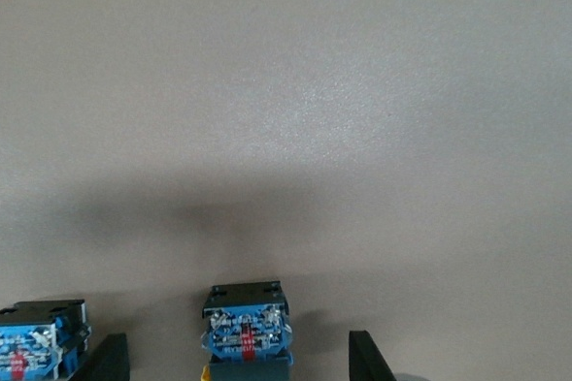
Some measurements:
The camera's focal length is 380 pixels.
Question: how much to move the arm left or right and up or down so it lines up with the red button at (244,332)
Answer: 3 mm right, 6 mm up

